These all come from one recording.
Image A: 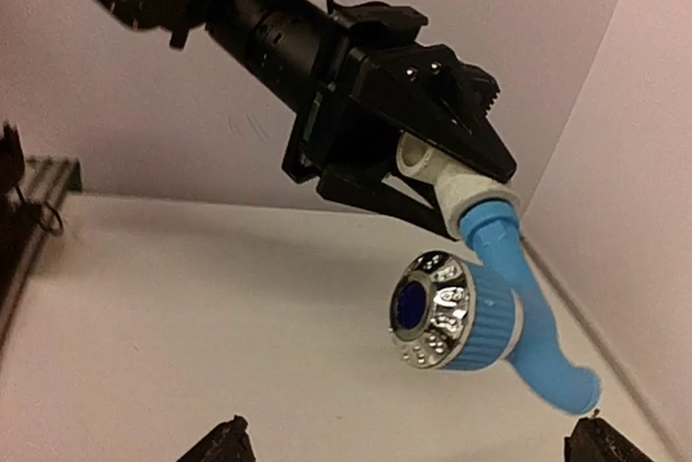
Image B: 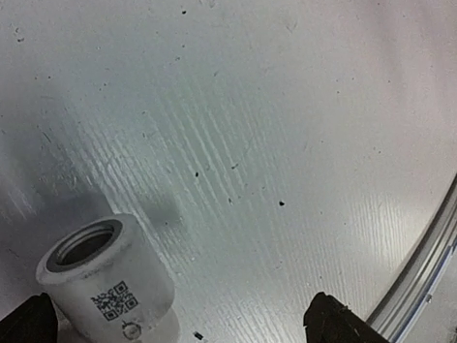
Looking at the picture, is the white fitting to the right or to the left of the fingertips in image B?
left
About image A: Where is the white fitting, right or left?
right
